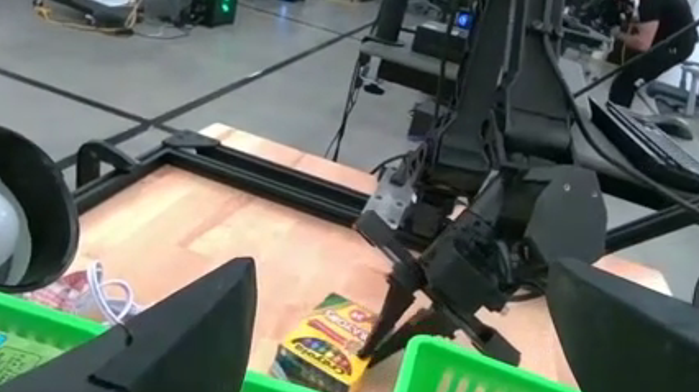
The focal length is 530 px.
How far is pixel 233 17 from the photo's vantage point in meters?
5.026

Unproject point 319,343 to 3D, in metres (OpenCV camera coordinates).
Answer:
(-0.027, 0.129, 0.470)

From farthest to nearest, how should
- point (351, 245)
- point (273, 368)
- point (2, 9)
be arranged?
point (2, 9)
point (351, 245)
point (273, 368)

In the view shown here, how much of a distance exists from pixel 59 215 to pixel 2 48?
3.522m

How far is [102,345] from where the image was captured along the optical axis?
69 mm

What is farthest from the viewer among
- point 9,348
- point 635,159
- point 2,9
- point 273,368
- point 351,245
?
point 2,9

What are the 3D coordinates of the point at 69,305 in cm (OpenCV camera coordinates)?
(-21.7, 8.5, 41.4)

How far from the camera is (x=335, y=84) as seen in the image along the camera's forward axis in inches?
160.20

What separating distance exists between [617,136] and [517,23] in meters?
0.718

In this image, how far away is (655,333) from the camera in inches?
2.93

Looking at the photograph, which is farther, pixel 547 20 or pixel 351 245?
pixel 351 245

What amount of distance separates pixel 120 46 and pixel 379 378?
12.533 feet

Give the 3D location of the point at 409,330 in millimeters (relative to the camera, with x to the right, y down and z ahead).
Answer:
(53, 119, 474)

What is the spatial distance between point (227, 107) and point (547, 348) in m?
2.889

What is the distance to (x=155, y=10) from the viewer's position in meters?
4.525

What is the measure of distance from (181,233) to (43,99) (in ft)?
8.557

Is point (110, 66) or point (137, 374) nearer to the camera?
point (137, 374)

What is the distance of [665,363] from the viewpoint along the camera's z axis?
0.073 metres

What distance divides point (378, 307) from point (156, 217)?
273 millimetres

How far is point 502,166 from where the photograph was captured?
0.438m

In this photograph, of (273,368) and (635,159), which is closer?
(273,368)

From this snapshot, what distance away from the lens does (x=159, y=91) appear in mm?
3200

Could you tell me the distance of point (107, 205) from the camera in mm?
609
